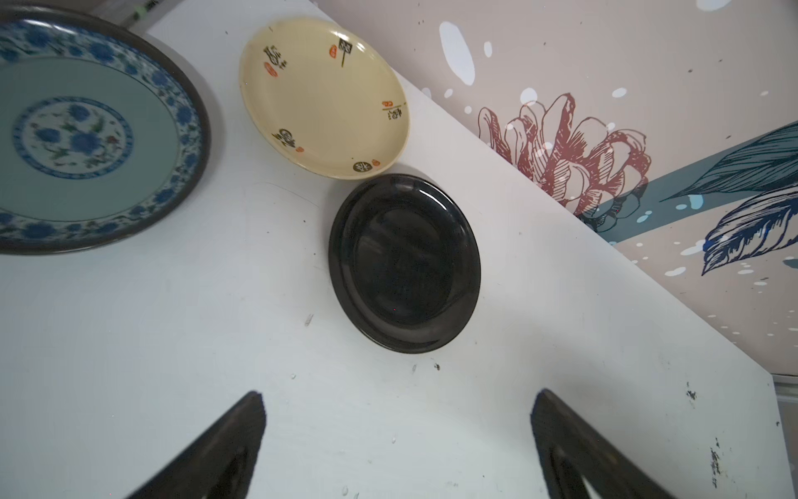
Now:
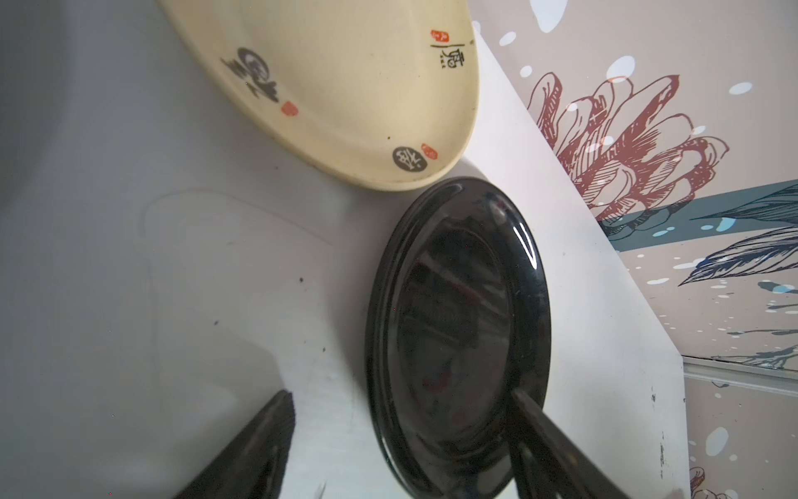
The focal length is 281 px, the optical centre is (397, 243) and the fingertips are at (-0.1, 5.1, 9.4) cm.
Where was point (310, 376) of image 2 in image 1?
[307, 263]
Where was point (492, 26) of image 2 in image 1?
[438, 88]
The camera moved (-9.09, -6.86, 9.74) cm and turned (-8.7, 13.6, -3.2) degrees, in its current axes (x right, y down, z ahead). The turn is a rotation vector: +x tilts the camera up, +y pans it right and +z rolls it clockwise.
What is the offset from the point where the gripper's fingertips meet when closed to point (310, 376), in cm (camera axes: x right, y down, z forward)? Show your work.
Same point in image 1: (307, 263)
Lens distortion: small
Without the rotation = (307, 263) rotated by (8.7, -13.6, 3.2) degrees = (225, 212)
Parallax in y = 212 − 376 = -164 px
Pixels from centre = 212 − 243 = -31 px
Depth = (focal length × move down − pixels from centre × move ahead) ÷ parallax = (281 × (-6.86) − (-31) × 9.74) ÷ (-164) = (-1927.66 − (-301.94)) ÷ (-164) = -1625.72 ÷ (-164) = 9.9 cm
Right of the camera ≈ -3.1 cm
Down from the camera ≈ 4.4 cm
Offset = (right, down, depth) − fingertips = (-3.1, 4.4, 9.9) − (-0.1, 5.1, 9.4) = (-3.0, -0.7, 0.5) cm
Between the fingers? maybe
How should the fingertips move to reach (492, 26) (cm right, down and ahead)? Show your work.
Same point in image 1: (438, 88)
Lens distortion: small
Without the rotation = (438, 88) rotated by (8.7, -13.6, 3.2) degrees = (382, 30)
Parallax in x = 382 − 492 = -110 px
Pixels from centre = 382 − 397 = -15 px
Depth = (focal length × move right − pixels from centre × move ahead) ÷ parallax = (281 × (-9.09) − (-15) × 9.74) ÷ (-110) = (-2554.29 − (-146.1)) ÷ (-110) = -2408.19 ÷ (-110) = 21.9 cm
Right of the camera ≈ 7.4 cm
Down from the camera ≈ -15.9 cm
Offset = (right, down, depth) − fingertips = (7.4, -15.9, 21.9) − (-0.1, 5.1, 9.4) = (7.5, -21.0, 12.5) cm
Between the fingers? no
